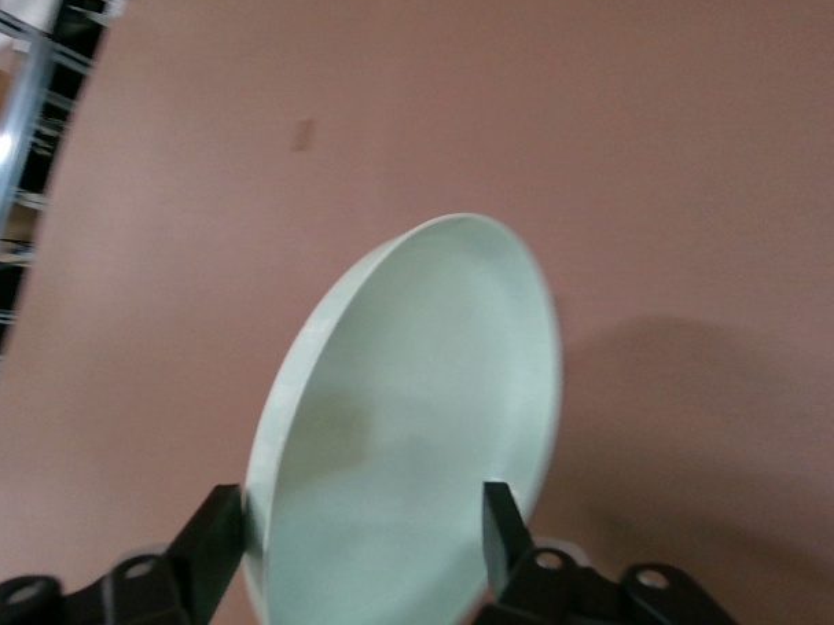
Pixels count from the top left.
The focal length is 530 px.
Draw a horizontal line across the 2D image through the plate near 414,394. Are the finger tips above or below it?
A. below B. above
A
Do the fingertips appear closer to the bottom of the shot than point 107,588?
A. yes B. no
B
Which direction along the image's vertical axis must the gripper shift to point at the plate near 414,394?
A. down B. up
B
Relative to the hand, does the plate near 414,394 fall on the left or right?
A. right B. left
A
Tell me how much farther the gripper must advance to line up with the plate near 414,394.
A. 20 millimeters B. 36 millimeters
B
